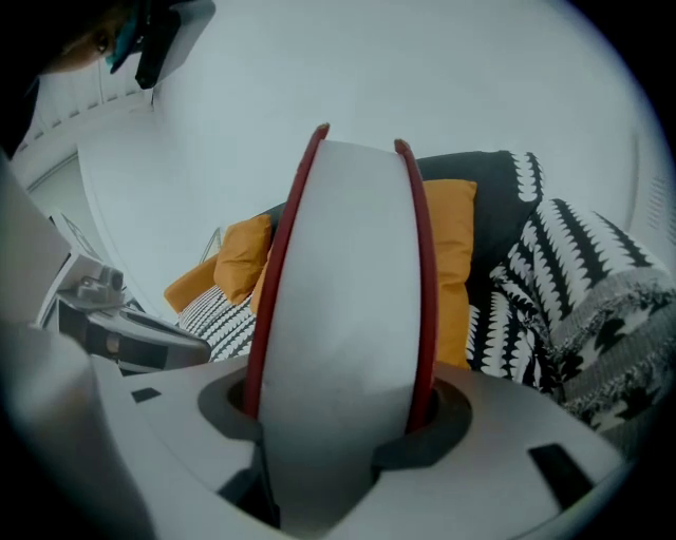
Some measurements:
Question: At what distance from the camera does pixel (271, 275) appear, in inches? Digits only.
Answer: 2.7

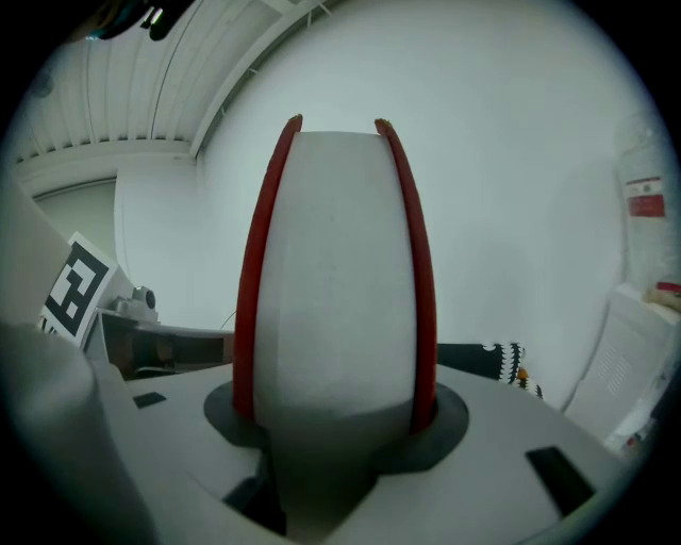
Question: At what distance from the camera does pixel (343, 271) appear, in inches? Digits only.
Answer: 2.7

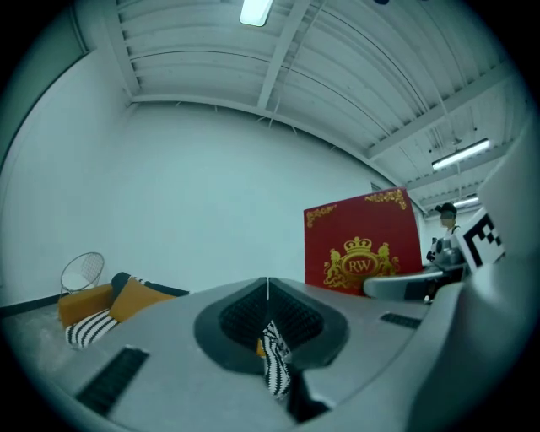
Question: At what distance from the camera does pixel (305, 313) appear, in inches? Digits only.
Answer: 2.5

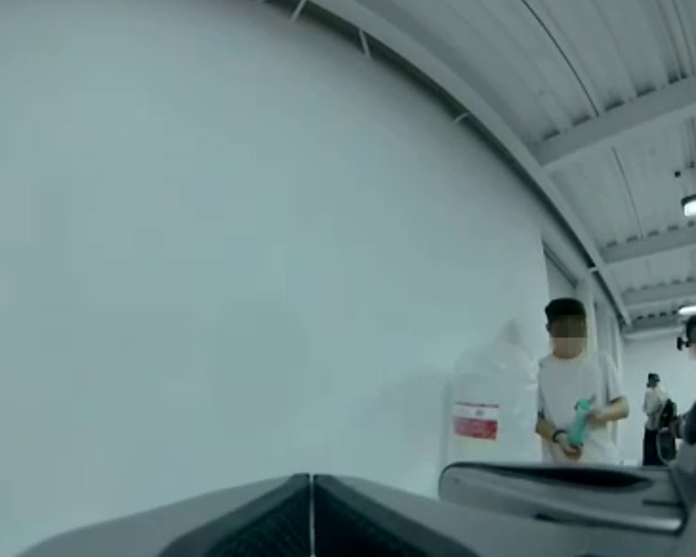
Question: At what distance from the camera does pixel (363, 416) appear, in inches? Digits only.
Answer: 27.6

